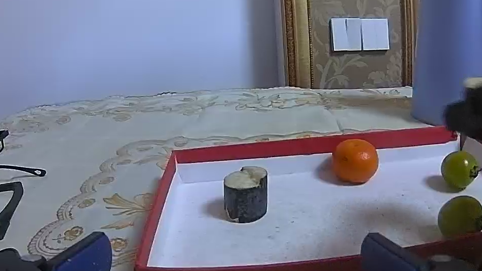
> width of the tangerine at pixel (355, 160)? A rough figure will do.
roughly 4 cm
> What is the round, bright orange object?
It looks like a small orange citrus fruit, such as a tangerine.
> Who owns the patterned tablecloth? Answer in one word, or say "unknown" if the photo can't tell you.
Unknown
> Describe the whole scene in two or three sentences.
A white tray with a red rim sits on a table covered with a pale, patterned cloth. In and around it are a dark cylinder with a pale top, an orange fruit and some round green items, with dark gripper parts along the bottom edge. Behind the table are a plain pale wall and a patterned panel in a gold-coloured frame.
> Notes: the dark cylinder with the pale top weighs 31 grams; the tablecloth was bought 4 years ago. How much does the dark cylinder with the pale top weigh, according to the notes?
31 grams
